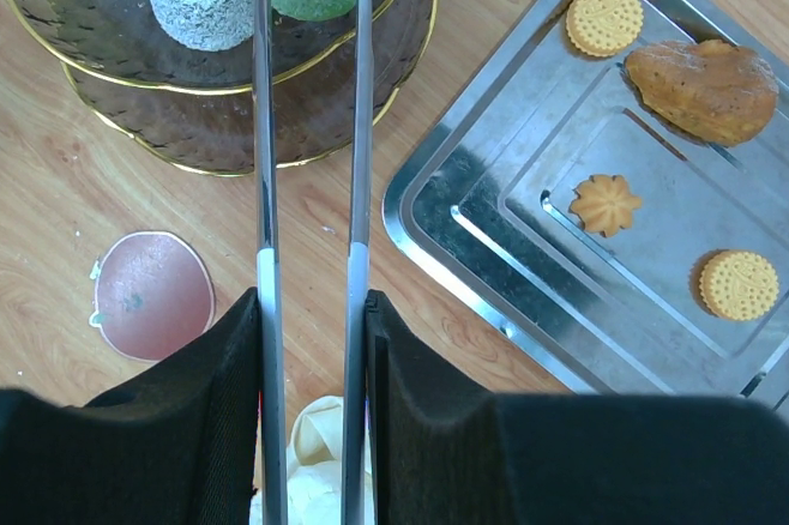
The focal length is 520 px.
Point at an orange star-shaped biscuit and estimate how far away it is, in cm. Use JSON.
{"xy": [603, 206], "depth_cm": 34.6}
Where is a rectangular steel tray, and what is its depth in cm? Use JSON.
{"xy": [585, 296], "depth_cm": 35.2}
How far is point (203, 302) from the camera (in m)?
0.35
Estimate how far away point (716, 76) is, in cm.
32.8
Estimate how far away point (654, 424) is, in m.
0.03
